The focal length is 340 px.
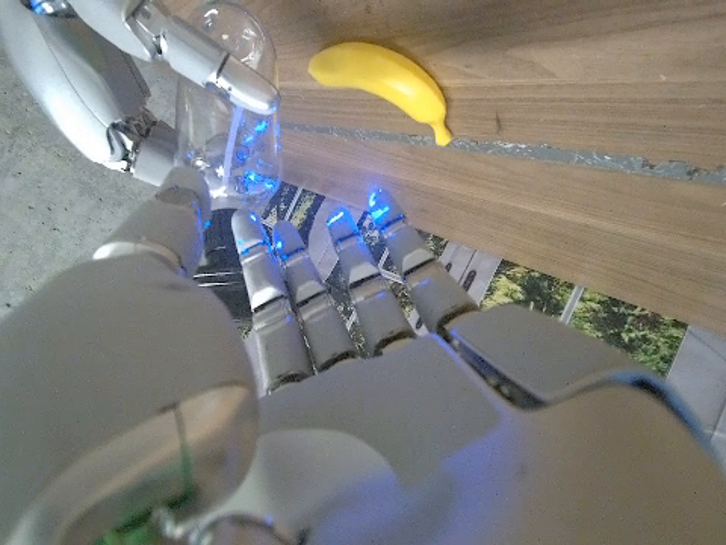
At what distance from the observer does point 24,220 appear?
624mm

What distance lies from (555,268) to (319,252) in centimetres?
49.2

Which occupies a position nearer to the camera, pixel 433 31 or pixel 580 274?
pixel 433 31

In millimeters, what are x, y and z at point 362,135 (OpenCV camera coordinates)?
(-3, -177, 482)

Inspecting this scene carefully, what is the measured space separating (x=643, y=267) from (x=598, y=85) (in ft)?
0.748

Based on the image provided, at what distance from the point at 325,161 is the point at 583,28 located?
484 millimetres

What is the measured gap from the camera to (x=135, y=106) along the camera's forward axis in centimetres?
20.9

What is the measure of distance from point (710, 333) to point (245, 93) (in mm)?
544

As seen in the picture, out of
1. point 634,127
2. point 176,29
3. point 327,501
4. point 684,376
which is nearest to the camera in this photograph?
point 327,501

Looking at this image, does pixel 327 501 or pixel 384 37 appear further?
pixel 384 37

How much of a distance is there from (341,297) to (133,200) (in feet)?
1.761

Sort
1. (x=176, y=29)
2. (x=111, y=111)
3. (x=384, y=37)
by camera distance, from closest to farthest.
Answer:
1. (x=176, y=29)
2. (x=111, y=111)
3. (x=384, y=37)

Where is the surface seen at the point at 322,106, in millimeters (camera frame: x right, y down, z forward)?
(-58, -214, 477)

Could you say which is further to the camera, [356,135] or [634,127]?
[356,135]

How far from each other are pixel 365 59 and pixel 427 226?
36.5 centimetres

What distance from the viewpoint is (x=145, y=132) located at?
0.694 ft

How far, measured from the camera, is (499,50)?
0.851 ft

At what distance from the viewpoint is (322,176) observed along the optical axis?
74.3cm

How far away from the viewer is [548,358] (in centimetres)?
6.7

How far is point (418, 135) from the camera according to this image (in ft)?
1.338

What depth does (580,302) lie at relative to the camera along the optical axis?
1.648 ft

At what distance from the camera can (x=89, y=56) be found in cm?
17.5

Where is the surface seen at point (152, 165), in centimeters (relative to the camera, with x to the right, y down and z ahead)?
(-13.3, -6.2, 20.3)
